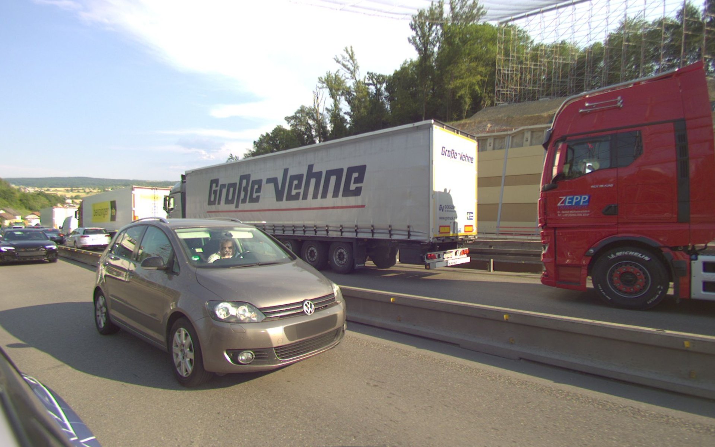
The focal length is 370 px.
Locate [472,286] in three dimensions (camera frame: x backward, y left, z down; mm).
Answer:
(-8666, -2803, 1455)

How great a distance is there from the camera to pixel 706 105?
5.64 m

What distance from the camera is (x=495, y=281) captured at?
31.6 ft

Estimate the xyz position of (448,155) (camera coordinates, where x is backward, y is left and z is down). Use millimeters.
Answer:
(-9454, -2466, -1649)

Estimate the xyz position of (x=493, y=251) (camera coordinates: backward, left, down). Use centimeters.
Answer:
(-1105, -420, 84)

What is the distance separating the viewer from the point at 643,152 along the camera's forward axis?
19.7 ft

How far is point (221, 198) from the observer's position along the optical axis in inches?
617

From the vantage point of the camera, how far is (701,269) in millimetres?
5615

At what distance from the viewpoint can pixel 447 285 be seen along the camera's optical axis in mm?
9097

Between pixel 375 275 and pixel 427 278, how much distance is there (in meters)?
1.66

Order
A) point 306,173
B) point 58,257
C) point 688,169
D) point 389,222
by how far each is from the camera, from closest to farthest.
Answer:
point 688,169 < point 389,222 < point 306,173 < point 58,257

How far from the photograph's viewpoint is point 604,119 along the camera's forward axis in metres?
6.47

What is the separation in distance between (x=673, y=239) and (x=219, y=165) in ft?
48.9

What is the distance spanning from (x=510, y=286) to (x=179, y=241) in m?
7.09

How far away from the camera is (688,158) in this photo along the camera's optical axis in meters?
5.76

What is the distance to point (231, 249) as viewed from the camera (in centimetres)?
553

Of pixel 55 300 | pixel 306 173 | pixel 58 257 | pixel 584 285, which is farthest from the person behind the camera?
pixel 58 257

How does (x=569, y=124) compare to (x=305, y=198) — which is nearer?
(x=569, y=124)

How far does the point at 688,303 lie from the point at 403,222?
5611 millimetres

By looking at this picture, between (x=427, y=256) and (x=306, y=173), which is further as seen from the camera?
(x=306, y=173)

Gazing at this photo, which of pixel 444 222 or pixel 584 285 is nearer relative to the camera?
pixel 584 285

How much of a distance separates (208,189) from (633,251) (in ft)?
50.0

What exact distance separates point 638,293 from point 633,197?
153cm
